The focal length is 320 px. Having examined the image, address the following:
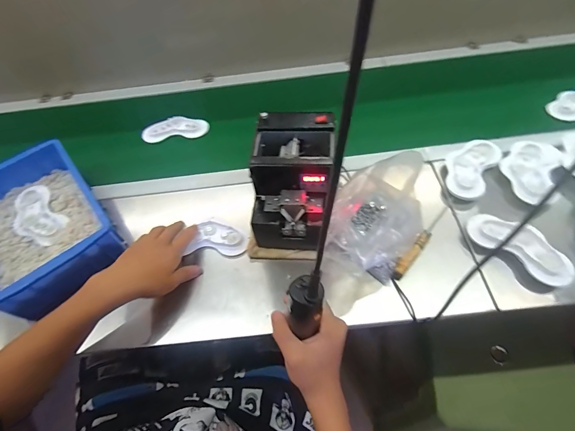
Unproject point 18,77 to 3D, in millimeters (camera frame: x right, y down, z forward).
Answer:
(-932, -477, 1109)

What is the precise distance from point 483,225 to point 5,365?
705 millimetres

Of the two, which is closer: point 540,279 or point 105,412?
point 540,279

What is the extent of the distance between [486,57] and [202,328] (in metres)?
0.938

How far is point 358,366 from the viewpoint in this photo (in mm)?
1136

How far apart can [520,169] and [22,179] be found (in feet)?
3.192

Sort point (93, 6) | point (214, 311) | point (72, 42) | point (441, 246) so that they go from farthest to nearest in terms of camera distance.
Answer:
point (72, 42), point (93, 6), point (441, 246), point (214, 311)

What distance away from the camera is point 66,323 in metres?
0.426

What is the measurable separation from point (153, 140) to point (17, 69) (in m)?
0.740

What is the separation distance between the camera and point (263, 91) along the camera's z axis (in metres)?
0.879

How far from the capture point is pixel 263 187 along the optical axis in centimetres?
50.1

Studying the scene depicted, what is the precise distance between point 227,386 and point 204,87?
73.4cm

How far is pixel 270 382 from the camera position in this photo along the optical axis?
0.549 m

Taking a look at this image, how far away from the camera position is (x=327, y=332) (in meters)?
0.371

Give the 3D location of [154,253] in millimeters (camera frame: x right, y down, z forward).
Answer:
(-198, 56, 478)

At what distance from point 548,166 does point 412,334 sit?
2.218 feet

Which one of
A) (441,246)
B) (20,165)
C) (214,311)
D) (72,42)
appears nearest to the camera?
(214,311)

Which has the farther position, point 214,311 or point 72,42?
point 72,42

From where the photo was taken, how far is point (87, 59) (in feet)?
3.467

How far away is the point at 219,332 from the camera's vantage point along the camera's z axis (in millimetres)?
483

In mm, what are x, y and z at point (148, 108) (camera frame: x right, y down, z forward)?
(-381, -292, 874)

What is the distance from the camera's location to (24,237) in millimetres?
592

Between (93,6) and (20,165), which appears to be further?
(93,6)
